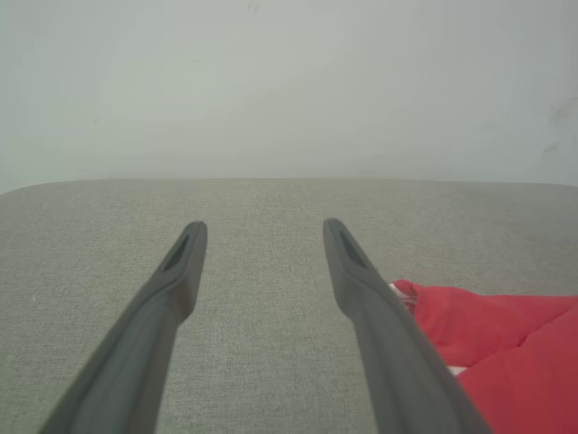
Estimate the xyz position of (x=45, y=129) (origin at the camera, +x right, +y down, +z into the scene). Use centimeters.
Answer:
(-49.6, -17.7, 56.7)

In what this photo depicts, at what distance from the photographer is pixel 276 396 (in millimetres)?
194

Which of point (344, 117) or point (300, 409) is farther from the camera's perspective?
point (344, 117)

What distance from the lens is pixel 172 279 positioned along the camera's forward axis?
0.253 feet

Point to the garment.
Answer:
(526, 349)

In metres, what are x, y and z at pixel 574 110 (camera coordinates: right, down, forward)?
(0.682, -0.253, 0.686)

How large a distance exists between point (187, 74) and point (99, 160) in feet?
0.89

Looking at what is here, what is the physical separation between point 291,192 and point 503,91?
56.7 centimetres

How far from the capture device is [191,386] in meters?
0.19

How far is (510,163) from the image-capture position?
740 millimetres

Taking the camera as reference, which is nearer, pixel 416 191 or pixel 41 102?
pixel 416 191

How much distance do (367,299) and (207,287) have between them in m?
0.21

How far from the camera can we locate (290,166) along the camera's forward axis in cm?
66.2

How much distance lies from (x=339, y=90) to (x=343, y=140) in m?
0.11

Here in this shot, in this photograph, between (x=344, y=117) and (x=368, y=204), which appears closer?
(x=368, y=204)

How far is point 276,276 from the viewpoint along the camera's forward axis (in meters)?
0.28

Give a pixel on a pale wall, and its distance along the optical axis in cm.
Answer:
(280,91), 57.9 cm

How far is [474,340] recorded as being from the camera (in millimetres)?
212

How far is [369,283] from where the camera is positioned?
0.250 ft
